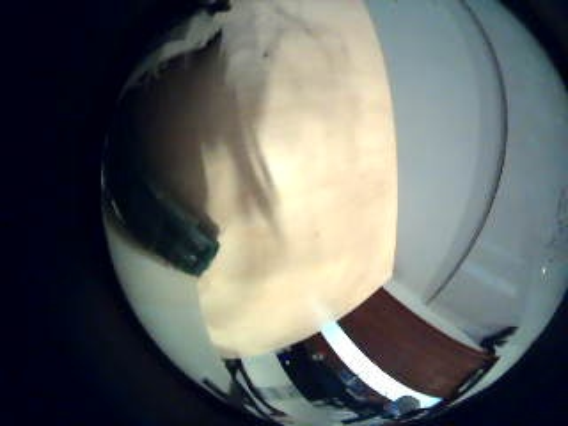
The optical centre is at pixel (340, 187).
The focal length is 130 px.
Q: Is it the case that the spot at (x=286, y=192) lies farther from the camera than the spot at (x=350, y=167)? (Y/N)
A: N
Q: Depth to the spot at (x=295, y=78), please.
A: Around 0.055 m.
Q: How much farther than the spot at (x=347, y=87) is the spot at (x=373, y=254) from the camera?
A: It's 0.073 m deeper.
